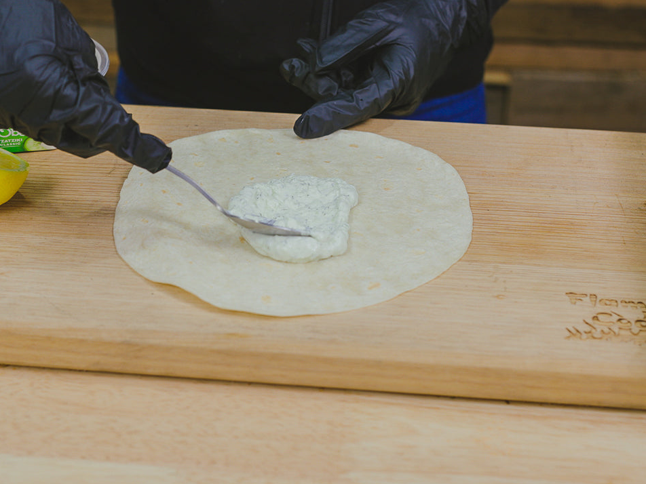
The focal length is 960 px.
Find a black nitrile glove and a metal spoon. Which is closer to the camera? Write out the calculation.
Black nitrile glove: pixel (387, 53), depth ≈ 78.3 cm
Metal spoon: pixel (236, 219), depth ≈ 64.2 cm
Depths: 64.2 < 78.3
Closer: metal spoon
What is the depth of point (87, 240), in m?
0.66
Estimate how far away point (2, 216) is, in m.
0.68
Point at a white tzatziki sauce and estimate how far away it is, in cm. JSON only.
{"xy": [298, 214], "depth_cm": 66.1}
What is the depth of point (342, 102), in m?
0.76
